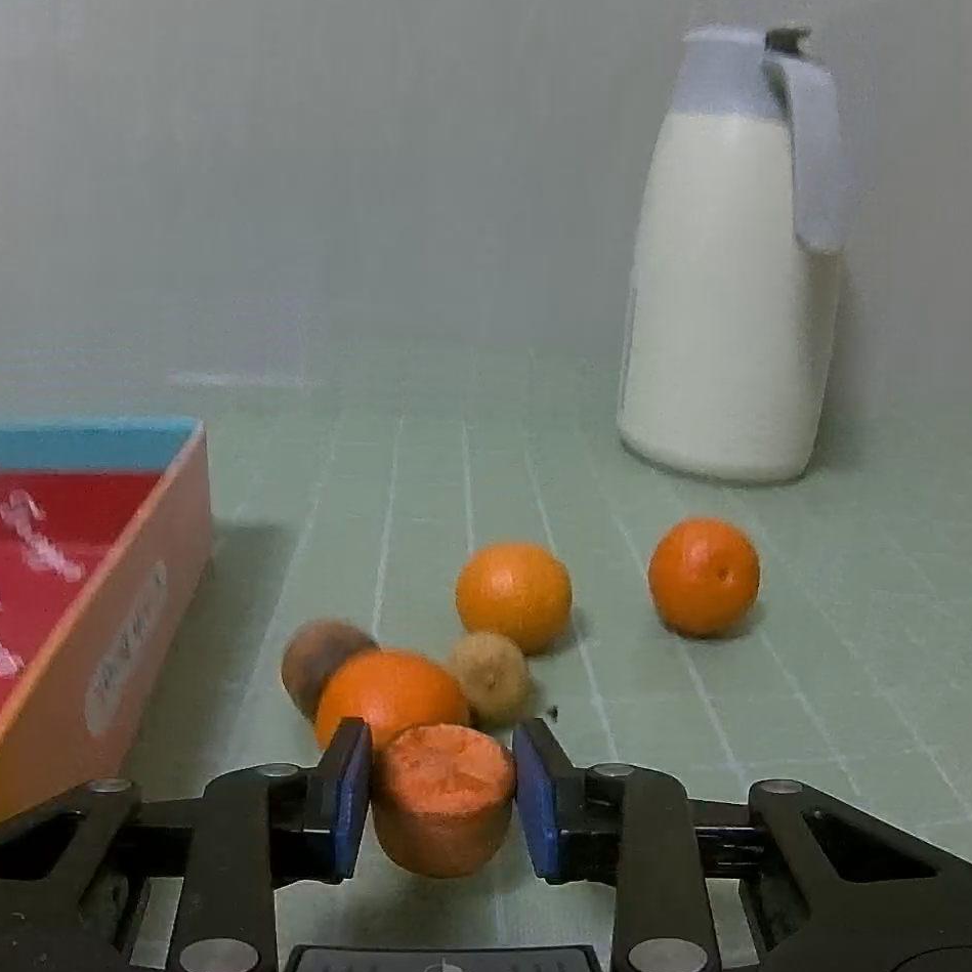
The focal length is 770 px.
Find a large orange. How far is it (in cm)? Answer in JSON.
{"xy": [703, 568], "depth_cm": 26.1}
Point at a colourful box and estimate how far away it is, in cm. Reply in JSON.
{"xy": [9, 578], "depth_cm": 28.5}
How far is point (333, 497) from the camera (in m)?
0.38
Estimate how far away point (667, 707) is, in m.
0.24
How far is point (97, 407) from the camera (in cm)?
54.6
